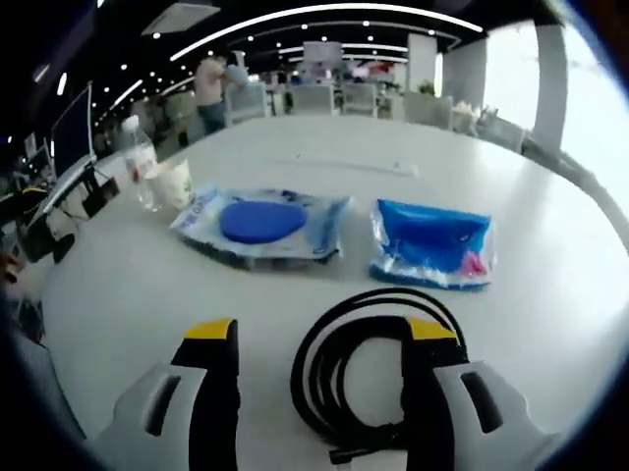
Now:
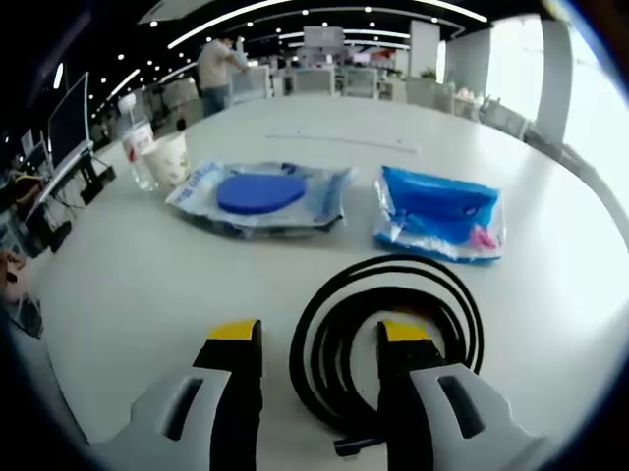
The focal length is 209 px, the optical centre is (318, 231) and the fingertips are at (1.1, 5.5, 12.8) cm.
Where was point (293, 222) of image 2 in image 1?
[294, 254]
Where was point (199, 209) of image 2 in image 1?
[203, 237]
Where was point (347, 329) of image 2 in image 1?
[342, 354]
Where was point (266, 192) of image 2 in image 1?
[268, 222]
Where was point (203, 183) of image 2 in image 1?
[208, 211]
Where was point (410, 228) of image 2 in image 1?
[403, 258]
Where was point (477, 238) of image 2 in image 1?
[468, 265]
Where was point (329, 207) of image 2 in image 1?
[328, 239]
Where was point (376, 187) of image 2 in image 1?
[371, 220]
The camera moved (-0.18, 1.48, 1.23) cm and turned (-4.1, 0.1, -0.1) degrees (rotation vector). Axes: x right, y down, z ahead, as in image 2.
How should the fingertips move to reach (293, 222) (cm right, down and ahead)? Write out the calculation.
Match in image 1: (294, 254)
Lens distortion: small
Corrected for the turn = (294, 254) rotated by (4.1, -0.1, 0.1) degrees = (294, 239)
Shift in y = 239 - 222 = 17 px
Pixels from centre = 239 - 231 = 8 px
Depth = (focal length * move down - pixels from centre * move ahead) / shift = (209 * 1.48 - 8 * 1.23) / 17 = (309.32 - 9.84) / 17 = 299.48 / 17 = 17.6 cm
Right of the camera = (x - centre x) * depth / focal length = (293 - 318) * 17.6 / 209 = -2.1 cm
Down from the camera = (y - centre y) * depth / focal length = (222 - 231) * 17.6 / 209 = -0.8 cm
From the fingertips = (right, down, depth) - fingertips = (-2.1, -0.8, 17.6) - (1.1, 5.5, 12.8) = (-3.2, -6.3, 4.8) cm
Would the fingertips close on that exact spot? no
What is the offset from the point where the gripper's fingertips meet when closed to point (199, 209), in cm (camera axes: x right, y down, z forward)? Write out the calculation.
Match in image 1: (203, 237)
Lens distortion: too large to triangulate
Depth ≈ 20.3 cm
Right of the camera ≈ -13.1 cm
Down from the camera ≈ -2.5 cm
From the fingertips = (right, down, depth) - fingertips = (-13.1, -2.5, 20.3) - (1.1, 5.5, 12.8) = (-14.2, -8.0, 7.5) cm
Would the fingertips close on that exact spot? no
